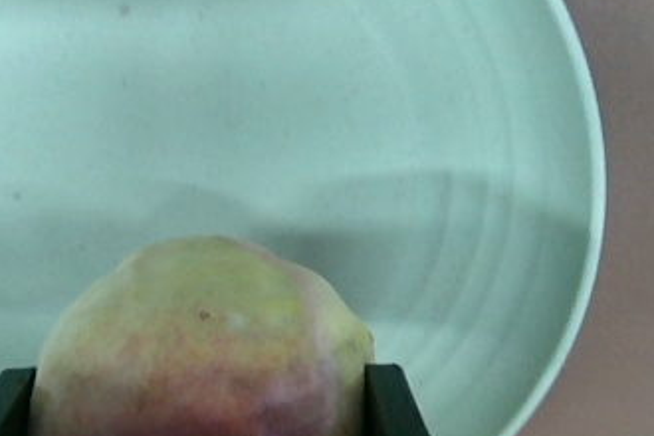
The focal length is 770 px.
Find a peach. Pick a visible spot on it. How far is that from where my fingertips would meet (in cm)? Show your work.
Where the fingertips would meet: pixel (203, 415), depth ≈ 16.4 cm
Peach: pixel (199, 389), depth ≈ 12.9 cm
Forward = object depth − fingertip depth = 12.9 − 16.4 = -3.5 cm
Right of the fingertips ≈ 0.1 cm
Down from the fingertips ≈ -1.7 cm
Straight-line distance = √(forward² + right² + down²) = √((-3.5)² + 0.1² + (-1.7)²) = 3.9 cm
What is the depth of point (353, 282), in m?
0.205
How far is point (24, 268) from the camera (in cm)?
21.7
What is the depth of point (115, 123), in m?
0.201
